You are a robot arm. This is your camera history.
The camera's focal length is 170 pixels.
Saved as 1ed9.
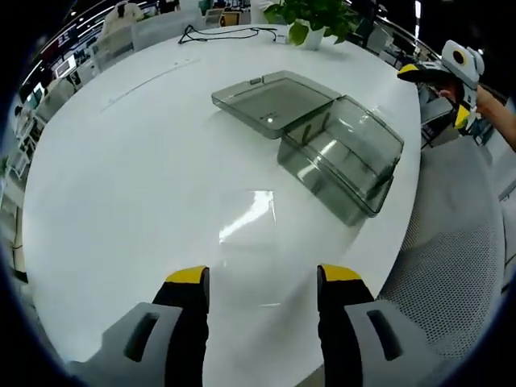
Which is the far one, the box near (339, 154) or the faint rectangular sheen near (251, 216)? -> the box
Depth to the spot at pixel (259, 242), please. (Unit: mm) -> 146mm
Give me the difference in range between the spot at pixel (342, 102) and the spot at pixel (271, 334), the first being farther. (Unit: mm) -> 100mm
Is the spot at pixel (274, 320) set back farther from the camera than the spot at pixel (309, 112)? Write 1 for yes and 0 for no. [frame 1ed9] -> 0
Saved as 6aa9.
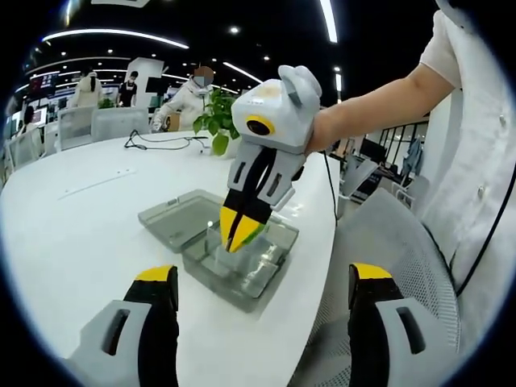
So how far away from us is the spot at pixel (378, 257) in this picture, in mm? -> 216mm
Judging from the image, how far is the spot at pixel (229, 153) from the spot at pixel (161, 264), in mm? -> 588mm
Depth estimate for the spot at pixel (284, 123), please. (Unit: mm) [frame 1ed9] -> 178mm
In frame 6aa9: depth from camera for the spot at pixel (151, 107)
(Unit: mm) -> 2641mm
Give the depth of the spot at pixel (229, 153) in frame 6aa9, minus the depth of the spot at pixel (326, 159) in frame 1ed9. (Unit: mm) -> 522mm
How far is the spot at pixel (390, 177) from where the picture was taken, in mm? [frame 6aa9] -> 2323mm
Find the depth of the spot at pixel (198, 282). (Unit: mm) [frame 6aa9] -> 195mm
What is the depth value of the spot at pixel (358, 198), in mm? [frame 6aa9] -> 2751mm
